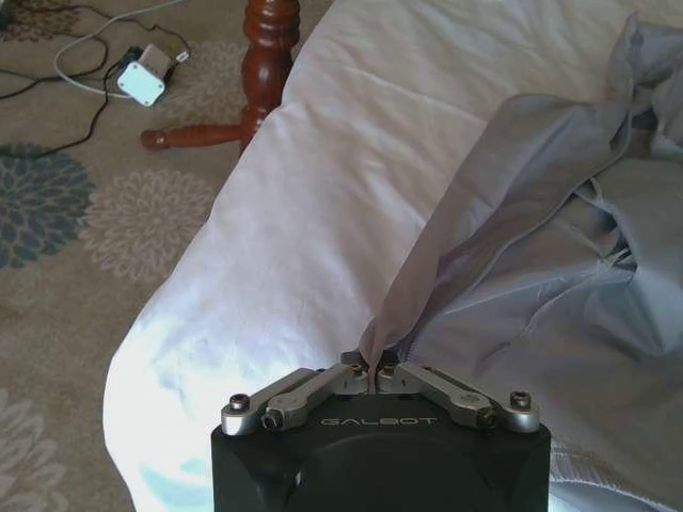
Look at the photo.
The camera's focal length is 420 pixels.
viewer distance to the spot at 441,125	42.7 centimetres.
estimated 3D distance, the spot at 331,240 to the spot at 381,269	4.4 centimetres.
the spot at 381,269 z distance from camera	32.3 centimetres.
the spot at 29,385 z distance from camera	79.6 centimetres.
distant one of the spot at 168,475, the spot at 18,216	The spot at 18,216.
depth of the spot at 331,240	31.9 centimetres.
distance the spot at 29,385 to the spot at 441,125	87.6 centimetres.
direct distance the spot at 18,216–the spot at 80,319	31.3 centimetres.
